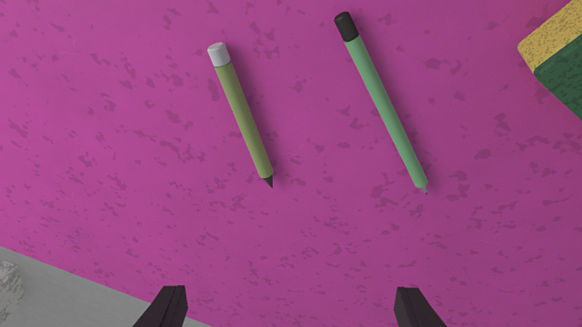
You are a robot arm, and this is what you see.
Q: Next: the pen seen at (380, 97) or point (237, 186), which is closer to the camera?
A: the pen seen at (380, 97)
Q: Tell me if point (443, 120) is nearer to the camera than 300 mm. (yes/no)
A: yes
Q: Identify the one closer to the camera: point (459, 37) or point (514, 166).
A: point (459, 37)
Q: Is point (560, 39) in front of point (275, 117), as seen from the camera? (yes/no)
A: yes
